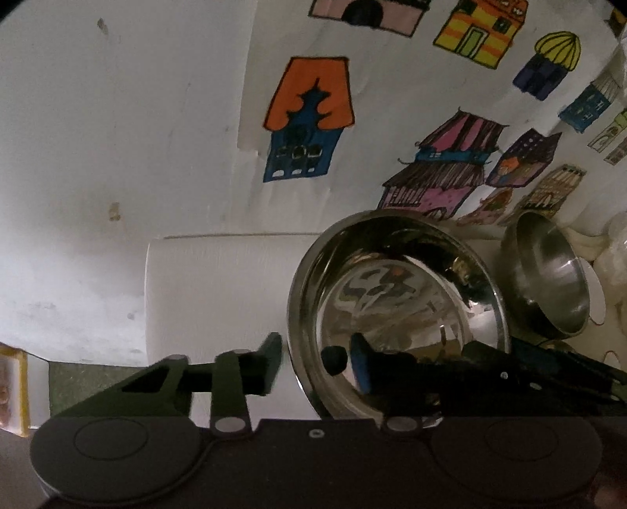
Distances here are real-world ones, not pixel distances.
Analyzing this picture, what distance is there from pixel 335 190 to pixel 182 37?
0.13 m

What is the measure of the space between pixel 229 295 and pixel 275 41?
145 millimetres

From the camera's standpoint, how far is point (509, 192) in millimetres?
200

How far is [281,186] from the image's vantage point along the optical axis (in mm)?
167

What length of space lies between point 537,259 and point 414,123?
186mm

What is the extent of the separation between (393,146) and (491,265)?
165 millimetres

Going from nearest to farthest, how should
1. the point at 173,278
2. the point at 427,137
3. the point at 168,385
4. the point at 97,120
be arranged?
1. the point at 168,385
2. the point at 97,120
3. the point at 427,137
4. the point at 173,278

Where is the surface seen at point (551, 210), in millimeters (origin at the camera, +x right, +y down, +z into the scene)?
(245, -63, 230)

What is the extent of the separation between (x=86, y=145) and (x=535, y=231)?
337 mm

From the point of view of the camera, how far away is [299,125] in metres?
0.13

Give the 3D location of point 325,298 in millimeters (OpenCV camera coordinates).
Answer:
(5, 16, 169)

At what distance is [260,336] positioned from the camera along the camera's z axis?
0.17 m

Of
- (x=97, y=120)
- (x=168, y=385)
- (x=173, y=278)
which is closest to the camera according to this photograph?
(x=168, y=385)

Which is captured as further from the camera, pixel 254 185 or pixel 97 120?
pixel 254 185

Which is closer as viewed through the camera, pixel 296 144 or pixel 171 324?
pixel 296 144

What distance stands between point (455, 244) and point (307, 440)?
0.587 ft

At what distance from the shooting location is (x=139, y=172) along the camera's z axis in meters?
0.13

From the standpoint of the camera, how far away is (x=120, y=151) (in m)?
0.12

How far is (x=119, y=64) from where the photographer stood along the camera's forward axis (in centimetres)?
7.6

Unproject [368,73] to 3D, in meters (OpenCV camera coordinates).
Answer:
(0.023, -0.086, 0.106)

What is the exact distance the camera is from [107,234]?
0.17m

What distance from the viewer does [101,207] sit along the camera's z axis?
0.481ft
